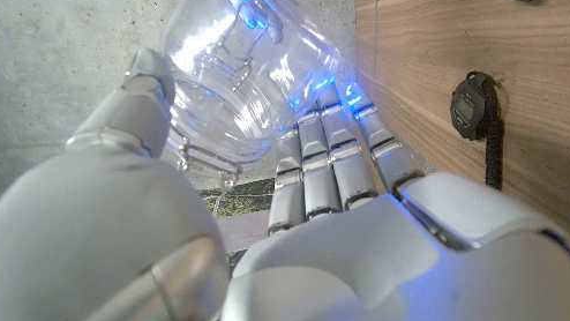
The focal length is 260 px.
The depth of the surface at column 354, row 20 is 845 millimeters.
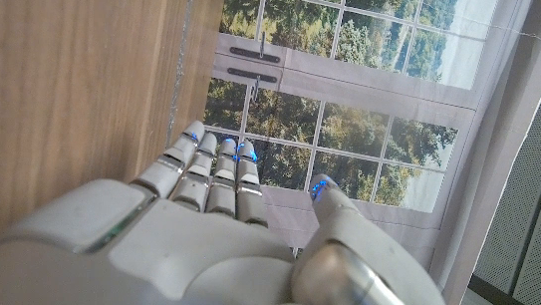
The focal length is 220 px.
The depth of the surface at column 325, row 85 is 598 millimeters.
